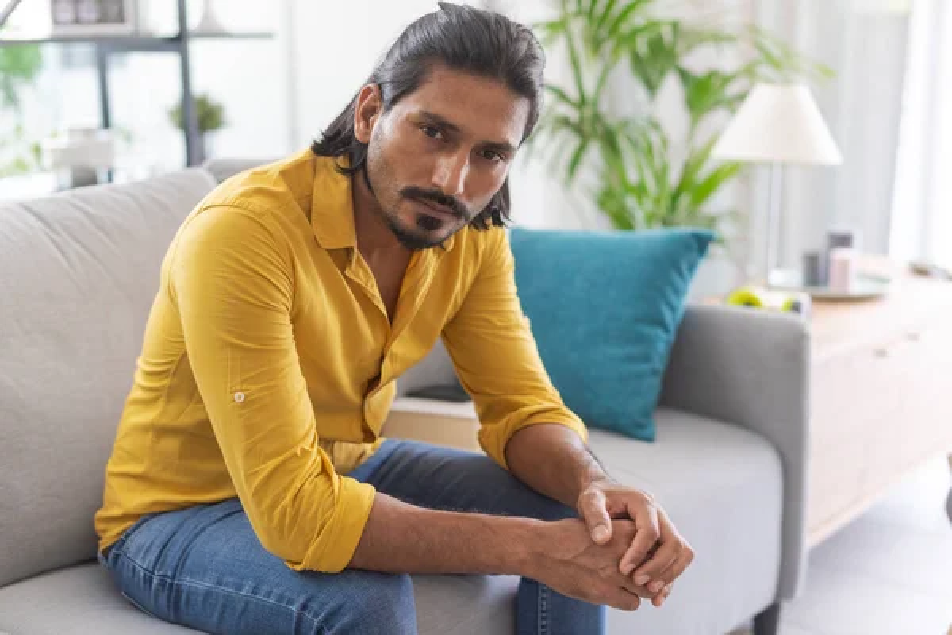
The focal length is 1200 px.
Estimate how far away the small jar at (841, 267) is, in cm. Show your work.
Endpoints: (844, 247), (841, 293)
Real size ≈ 10.4 cm
Size in the image = sqrt((844 - 841)^2 + (293 - 247)^2) = 46 px
Distance = focal length * real size / size in the image = 1200 * 10.4 / 46 = 271.3 cm
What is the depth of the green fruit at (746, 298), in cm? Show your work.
Endpoints: (727, 298), (762, 302)
Real size ≈ 7.3 cm
Size in the image = sqrt((762 - 727)^2 + (302 - 298)^2) = 35 px
Distance = focal length * real size / size in the image = 1200 * 7.3 / 35 = 250.3 cm
